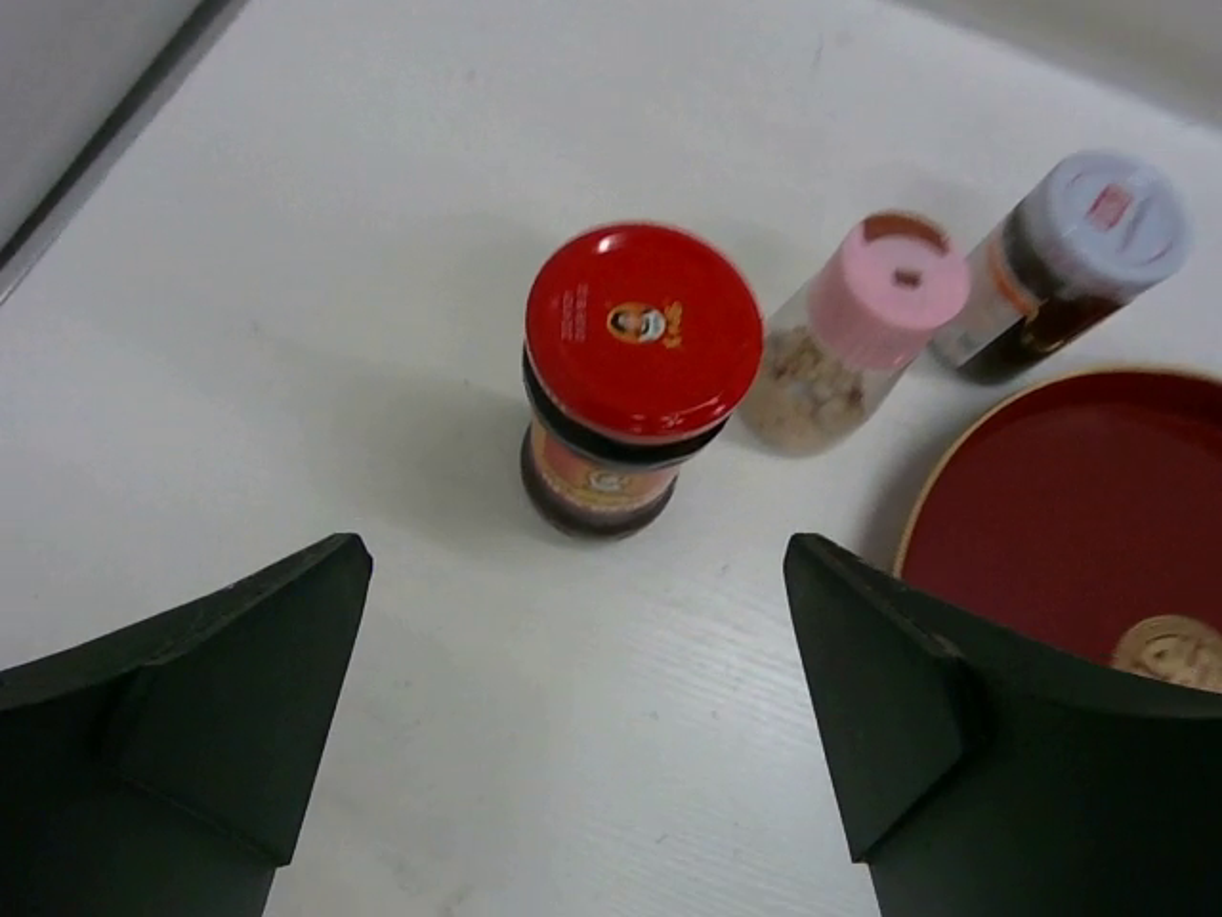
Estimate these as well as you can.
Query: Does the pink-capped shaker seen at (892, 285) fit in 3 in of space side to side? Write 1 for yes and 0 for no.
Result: 1
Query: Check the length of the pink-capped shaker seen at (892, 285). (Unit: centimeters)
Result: 11.4
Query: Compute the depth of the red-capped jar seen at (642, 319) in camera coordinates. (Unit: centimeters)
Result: 20.4
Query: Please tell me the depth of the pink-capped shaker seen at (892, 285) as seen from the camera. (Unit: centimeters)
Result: 24.9
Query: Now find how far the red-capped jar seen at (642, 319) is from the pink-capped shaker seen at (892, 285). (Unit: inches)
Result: 4.0
